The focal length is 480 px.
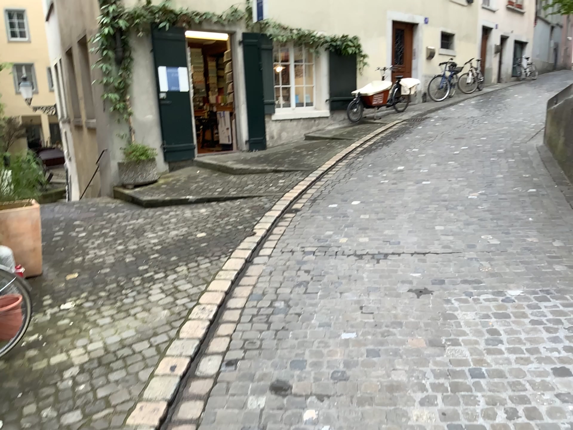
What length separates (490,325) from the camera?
2816 millimetres

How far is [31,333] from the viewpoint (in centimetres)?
311

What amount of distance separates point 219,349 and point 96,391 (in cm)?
70

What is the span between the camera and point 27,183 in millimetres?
4176

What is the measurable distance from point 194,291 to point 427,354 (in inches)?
67.9

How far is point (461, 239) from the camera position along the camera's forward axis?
165 inches

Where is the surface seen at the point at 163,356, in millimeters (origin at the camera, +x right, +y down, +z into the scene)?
(-669, 797, 2697)

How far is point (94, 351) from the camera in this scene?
282 cm

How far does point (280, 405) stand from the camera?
2277 mm

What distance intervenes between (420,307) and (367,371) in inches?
31.8

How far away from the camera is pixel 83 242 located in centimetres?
496

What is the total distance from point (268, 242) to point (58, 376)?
7.75 feet

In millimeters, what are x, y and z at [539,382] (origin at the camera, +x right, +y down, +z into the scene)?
(1239, 806, 2291)

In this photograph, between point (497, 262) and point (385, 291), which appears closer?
point (385, 291)

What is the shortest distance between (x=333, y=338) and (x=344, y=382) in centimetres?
44

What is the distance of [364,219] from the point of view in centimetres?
498

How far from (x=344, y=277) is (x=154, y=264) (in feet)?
5.45

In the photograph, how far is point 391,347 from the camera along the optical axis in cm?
268

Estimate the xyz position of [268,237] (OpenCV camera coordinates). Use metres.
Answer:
(-0.13, 0.22, 4.72)
